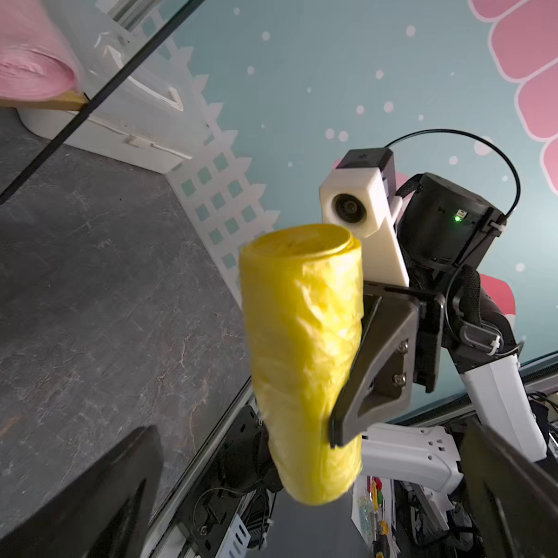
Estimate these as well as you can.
hand move to the pink roll at (10, 49) = left by 16.8cm / up by 11.3cm / forward by 14.7cm
hand move to the outermost yellow roll at (301, 264) = left by 0.2cm / up by 3.8cm / forward by 4.2cm
